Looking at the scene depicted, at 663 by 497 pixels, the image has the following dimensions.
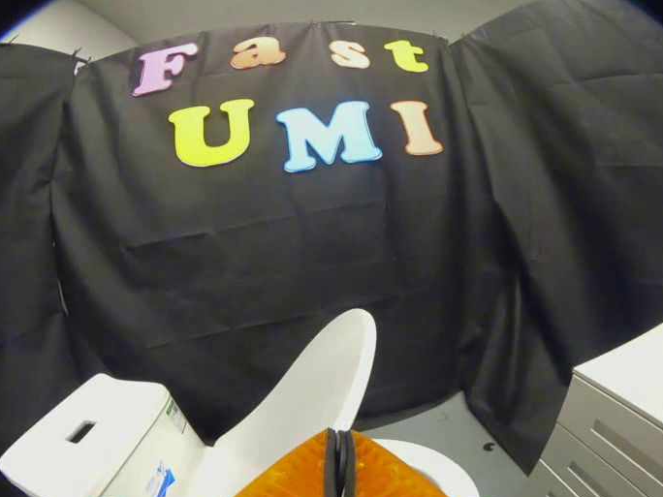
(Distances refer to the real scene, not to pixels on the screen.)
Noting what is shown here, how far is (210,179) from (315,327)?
710 millimetres

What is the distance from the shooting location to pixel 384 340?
1.108m

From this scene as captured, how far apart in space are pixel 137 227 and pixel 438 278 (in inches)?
44.59

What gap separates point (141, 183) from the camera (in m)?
0.990

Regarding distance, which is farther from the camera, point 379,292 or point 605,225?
point 379,292

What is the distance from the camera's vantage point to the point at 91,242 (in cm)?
91.0

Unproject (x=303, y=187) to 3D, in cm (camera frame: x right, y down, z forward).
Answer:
(-9.8, -25.1, 111.2)

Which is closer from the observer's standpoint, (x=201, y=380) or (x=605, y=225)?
(x=605, y=225)

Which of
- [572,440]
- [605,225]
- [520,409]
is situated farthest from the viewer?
[520,409]

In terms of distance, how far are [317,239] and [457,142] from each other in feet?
2.467

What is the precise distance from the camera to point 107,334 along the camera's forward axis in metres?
0.885

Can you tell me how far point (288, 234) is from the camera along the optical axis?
108.4 centimetres

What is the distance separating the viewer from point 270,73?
1144 mm

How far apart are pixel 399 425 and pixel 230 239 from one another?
40.73 inches

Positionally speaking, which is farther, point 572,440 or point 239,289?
point 239,289

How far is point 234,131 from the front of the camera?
3.594 ft

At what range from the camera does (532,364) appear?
2.981 feet

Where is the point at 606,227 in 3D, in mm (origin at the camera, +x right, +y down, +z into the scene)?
(815, -122, 691)

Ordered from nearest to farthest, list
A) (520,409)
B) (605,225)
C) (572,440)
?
(572,440) → (605,225) → (520,409)

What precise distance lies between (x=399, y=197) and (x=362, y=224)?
19.3cm

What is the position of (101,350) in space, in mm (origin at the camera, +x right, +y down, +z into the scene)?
(-843, 372, 871)

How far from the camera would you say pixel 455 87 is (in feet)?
3.954
